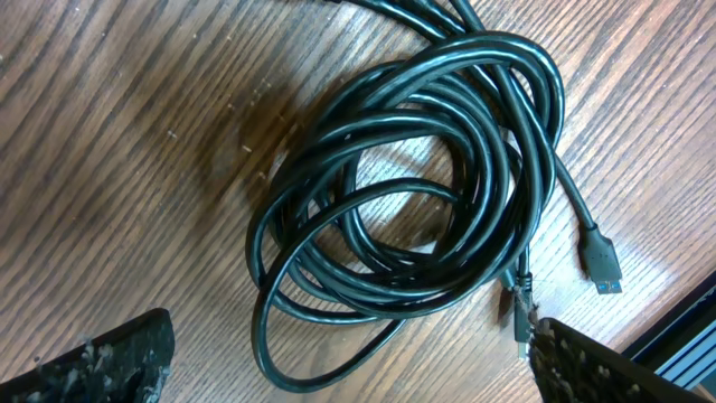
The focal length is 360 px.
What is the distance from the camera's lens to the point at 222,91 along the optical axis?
0.113m

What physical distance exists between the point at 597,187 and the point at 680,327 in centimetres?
14.5

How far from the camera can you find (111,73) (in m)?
0.103

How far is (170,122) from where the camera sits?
0.113 m

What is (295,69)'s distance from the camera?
11.6cm

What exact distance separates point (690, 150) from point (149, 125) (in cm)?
24.1

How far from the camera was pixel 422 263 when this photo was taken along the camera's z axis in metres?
0.145

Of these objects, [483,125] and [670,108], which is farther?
[670,108]

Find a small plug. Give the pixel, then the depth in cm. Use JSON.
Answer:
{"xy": [605, 269], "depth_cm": 18.7}

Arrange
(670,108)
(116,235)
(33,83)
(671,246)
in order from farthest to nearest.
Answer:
(671,246) → (670,108) → (116,235) → (33,83)

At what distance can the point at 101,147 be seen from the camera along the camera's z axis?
11.1 centimetres

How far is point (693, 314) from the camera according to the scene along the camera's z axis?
9.30 inches

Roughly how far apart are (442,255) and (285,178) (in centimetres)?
6.9

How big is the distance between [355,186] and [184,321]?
9.1 centimetres

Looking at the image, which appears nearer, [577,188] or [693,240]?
[577,188]

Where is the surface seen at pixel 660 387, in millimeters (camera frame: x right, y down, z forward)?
(51, 31, 61)

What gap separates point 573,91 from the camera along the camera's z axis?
5.76 inches

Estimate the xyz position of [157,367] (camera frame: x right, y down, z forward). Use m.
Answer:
(-0.049, 0.040, 0.087)
